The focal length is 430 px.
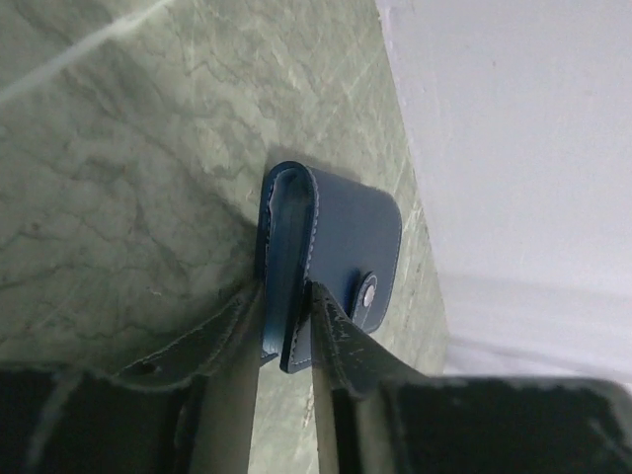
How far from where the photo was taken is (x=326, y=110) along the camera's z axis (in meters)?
0.191

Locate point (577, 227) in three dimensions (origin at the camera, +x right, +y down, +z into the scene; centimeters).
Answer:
(24.7, -0.9, 40.7)

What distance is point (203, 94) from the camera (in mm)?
116

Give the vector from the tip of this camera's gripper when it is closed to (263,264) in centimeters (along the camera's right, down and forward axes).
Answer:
(-0.8, -0.9, 0.0)

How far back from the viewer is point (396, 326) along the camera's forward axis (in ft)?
1.320

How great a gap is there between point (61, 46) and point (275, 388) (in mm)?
146

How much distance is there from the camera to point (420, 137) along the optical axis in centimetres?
34.0

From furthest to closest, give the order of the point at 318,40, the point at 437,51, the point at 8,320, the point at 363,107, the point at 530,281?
the point at 530,281 > the point at 437,51 > the point at 363,107 > the point at 318,40 > the point at 8,320

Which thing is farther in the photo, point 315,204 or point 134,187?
point 315,204

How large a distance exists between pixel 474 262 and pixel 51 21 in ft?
1.769

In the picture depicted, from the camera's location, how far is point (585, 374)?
0.919 metres

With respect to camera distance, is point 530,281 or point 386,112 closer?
point 386,112

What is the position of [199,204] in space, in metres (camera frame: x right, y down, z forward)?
(-0.033, -0.009, 0.121)

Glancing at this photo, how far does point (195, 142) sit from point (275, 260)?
5.0cm

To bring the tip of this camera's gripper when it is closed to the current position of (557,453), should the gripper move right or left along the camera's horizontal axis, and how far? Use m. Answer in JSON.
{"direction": "right", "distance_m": 0.027}

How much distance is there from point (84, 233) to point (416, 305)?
442 mm

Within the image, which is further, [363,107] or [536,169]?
[536,169]

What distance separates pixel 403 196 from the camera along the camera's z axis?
35.4 centimetres

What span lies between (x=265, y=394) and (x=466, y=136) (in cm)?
24.7

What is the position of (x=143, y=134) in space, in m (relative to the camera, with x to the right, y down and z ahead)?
(-0.040, -0.024, 0.099)

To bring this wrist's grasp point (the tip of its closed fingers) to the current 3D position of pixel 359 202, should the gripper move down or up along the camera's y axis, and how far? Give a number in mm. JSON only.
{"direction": "up", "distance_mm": 32}

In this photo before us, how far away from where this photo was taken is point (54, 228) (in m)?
0.081

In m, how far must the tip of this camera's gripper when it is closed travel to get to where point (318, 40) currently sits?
0.103

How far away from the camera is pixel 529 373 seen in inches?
37.11

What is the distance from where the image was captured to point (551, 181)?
0.351m

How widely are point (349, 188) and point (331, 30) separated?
0.241 feet

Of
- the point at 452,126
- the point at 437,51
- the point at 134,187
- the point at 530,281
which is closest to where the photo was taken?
the point at 134,187
